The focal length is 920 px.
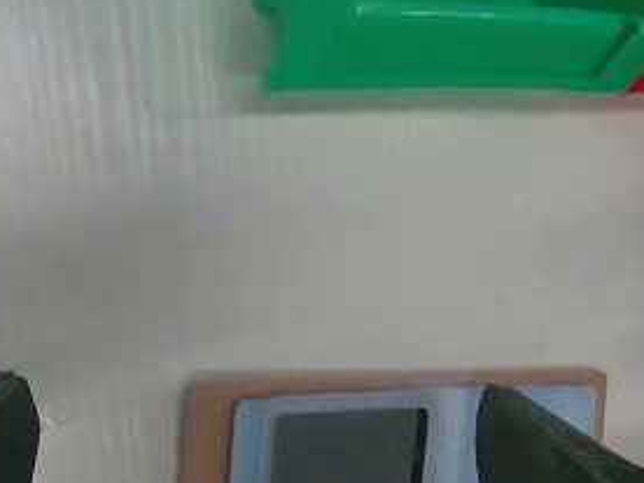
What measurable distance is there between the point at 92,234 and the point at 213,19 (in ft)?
0.22

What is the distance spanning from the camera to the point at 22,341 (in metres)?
0.23

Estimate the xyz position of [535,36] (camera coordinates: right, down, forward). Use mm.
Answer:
(56, -54, 248)

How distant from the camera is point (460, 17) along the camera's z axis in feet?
0.76

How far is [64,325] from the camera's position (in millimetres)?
234

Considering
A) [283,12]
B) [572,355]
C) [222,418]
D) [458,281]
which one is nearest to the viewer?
[283,12]

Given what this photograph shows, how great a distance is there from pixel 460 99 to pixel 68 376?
146 millimetres

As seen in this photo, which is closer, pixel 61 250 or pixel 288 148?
pixel 61 250

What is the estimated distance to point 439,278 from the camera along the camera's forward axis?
290 millimetres

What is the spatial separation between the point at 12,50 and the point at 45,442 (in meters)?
0.10

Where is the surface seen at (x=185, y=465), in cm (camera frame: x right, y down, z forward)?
(-3.8, 6.2, 25.0)

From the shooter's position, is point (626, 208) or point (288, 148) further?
point (626, 208)

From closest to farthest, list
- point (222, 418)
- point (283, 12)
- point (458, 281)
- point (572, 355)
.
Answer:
1. point (283, 12)
2. point (222, 418)
3. point (458, 281)
4. point (572, 355)

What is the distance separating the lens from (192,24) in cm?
24.8

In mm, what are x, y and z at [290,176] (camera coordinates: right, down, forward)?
(-9, -18, 264)

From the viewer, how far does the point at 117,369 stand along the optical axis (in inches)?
9.49

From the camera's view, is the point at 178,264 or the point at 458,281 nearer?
the point at 178,264

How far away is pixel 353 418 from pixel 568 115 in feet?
0.41

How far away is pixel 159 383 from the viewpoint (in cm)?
24.7

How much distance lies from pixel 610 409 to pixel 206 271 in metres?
0.16

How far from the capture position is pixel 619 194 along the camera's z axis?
326mm

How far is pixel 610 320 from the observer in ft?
1.07

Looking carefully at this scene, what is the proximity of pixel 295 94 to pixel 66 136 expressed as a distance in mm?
67
